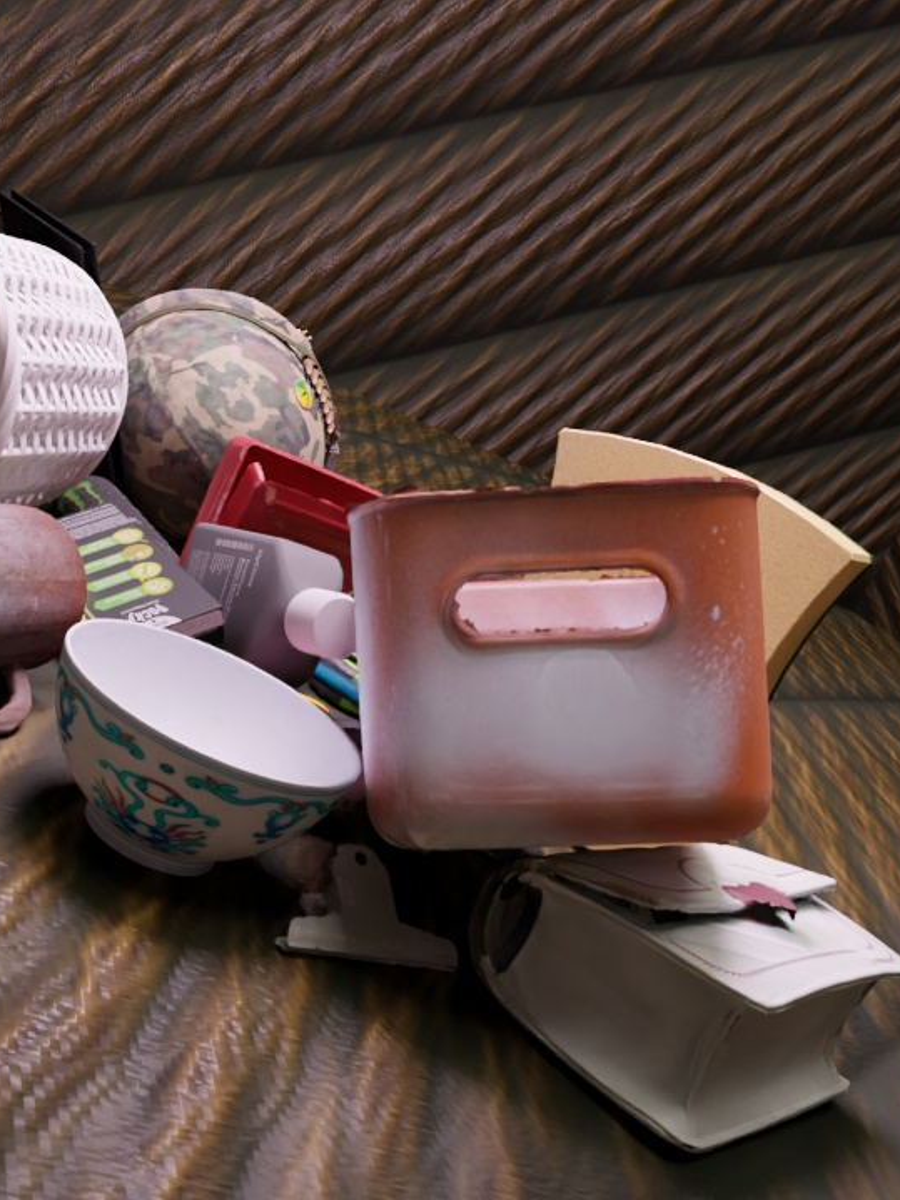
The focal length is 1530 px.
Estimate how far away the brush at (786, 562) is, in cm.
97.8
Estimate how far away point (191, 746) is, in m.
0.654
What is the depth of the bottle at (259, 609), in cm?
89.9
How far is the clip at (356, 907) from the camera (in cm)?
69.6
